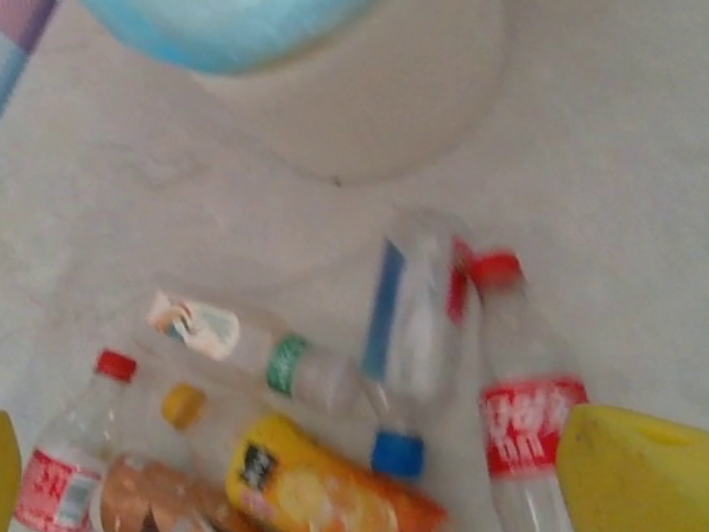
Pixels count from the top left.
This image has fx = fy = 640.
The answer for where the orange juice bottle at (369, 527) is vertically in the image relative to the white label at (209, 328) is down.
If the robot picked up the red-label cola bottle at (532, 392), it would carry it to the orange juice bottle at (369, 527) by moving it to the left in the frame.
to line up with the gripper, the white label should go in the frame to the right.
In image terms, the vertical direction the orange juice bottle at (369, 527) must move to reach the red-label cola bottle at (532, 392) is up.
